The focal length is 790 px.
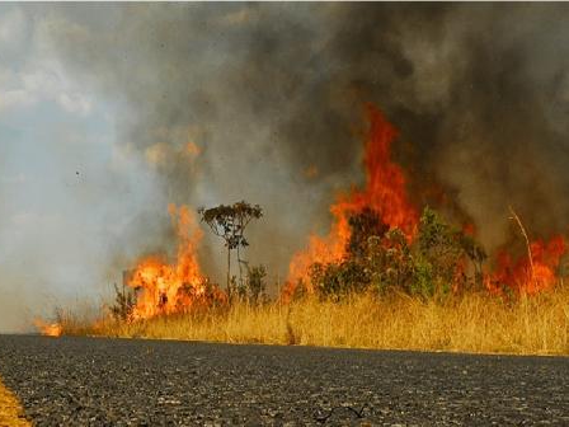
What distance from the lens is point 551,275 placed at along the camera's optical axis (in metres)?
10.1

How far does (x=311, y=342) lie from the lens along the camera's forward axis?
38.9 feet

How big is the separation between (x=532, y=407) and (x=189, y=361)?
388 centimetres

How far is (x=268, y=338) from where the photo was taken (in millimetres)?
12623

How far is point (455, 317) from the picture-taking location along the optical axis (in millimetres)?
10381

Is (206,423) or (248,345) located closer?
(206,423)

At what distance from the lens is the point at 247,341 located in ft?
43.2

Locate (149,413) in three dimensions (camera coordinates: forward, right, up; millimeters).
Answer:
(3388, -584, -863)

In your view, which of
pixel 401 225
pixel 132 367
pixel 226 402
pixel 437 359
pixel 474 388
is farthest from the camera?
pixel 401 225

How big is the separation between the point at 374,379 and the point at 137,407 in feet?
6.34

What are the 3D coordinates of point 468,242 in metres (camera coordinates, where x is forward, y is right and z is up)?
(40.00, 9.25, -1.44)

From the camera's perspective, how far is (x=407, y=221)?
1421 inches

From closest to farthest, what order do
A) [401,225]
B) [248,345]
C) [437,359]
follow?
[437,359] < [248,345] < [401,225]

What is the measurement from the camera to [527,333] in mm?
9390

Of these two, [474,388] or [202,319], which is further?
[202,319]

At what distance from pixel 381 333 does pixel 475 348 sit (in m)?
1.84

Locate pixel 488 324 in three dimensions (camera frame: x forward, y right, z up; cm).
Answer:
(1007, 258, -141)

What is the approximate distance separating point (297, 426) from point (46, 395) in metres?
1.64

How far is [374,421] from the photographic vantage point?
10.4ft

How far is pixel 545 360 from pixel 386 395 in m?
3.71

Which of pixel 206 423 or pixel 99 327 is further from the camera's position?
pixel 99 327

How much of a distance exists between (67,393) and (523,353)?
6108 millimetres

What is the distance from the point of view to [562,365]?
650cm
